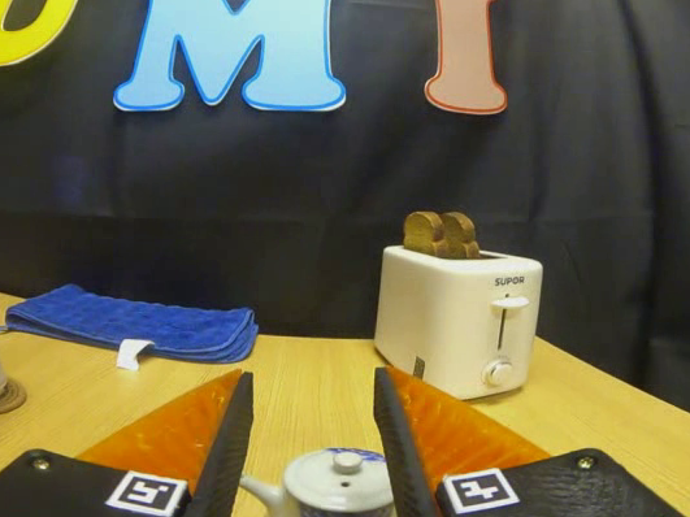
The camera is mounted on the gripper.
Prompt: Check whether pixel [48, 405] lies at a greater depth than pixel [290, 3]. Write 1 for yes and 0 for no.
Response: 0

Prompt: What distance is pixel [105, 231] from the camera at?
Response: About 56.8 centimetres.

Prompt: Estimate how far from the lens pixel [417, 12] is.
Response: 56.8 centimetres from the camera.

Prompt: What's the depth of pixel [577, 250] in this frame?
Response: Approximately 60.6 centimetres.

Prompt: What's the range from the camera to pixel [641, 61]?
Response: Roughly 50.7 centimetres from the viewpoint.

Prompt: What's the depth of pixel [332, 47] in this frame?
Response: The camera is 55.8 centimetres from pixel [332, 47].

